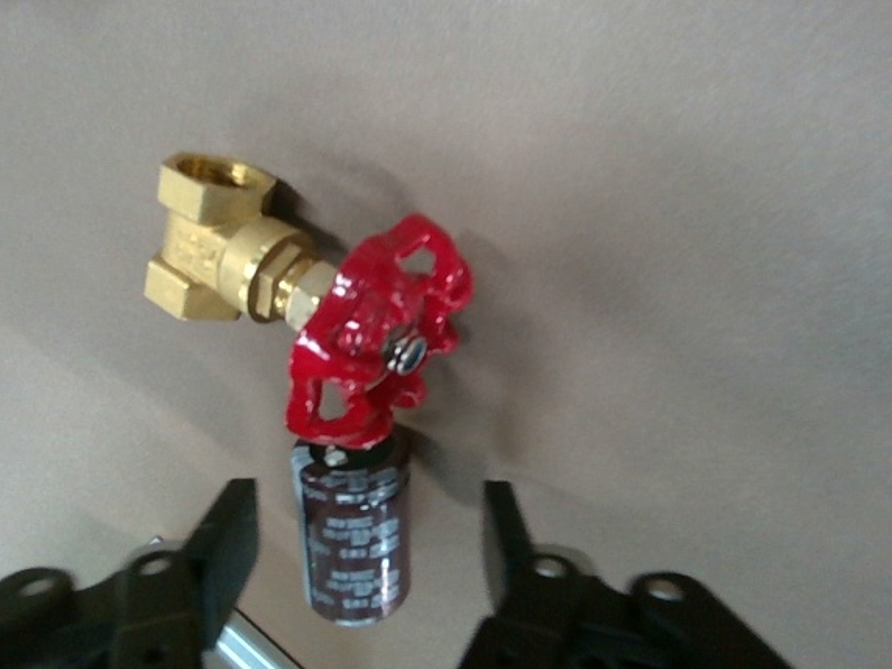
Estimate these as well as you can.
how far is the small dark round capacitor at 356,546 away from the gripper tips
1.9cm.

